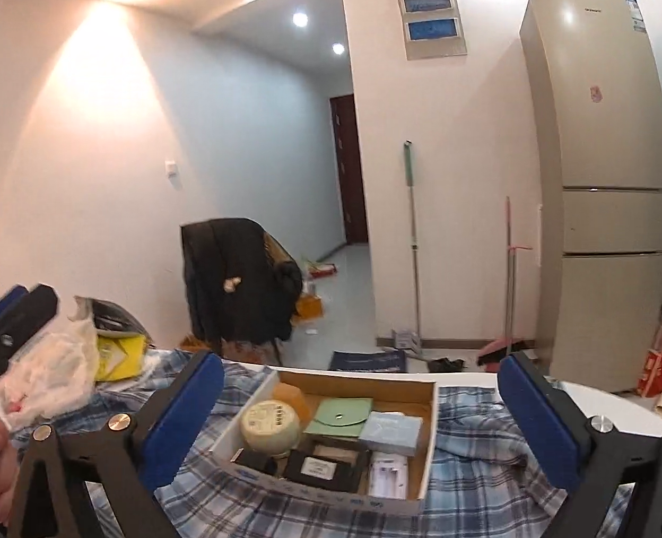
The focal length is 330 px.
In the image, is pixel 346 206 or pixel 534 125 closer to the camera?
pixel 534 125

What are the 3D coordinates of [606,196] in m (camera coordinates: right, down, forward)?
(0.988, -0.256, 0.843)

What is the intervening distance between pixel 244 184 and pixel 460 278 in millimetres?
1963

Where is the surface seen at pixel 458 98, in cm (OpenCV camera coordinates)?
(62.5, -85.5, 138.7)

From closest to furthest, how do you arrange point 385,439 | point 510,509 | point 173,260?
point 510,509 < point 385,439 < point 173,260

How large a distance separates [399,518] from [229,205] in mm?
2594

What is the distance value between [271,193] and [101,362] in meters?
2.752

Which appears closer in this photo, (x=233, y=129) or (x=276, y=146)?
(x=233, y=129)

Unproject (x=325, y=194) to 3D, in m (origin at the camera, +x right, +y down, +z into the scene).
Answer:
(-0.079, -0.974, 4.205)

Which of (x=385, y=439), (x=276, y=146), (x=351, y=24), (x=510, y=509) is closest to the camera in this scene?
(x=510, y=509)

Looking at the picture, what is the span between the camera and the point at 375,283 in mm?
1869

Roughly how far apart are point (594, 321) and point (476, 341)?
2.568 feet

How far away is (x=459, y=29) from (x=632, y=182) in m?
1.133

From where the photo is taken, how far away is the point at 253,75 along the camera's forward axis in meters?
2.690

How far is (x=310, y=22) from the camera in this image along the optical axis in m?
2.213

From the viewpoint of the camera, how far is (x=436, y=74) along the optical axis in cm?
139.0

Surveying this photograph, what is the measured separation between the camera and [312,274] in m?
3.440

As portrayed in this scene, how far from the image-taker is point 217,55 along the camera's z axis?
2210mm

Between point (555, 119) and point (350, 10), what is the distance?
4.290 feet

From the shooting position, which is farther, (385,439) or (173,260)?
(173,260)

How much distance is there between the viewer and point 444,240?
1629mm

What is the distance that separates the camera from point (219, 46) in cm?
220.9

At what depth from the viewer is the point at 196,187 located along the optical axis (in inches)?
86.35
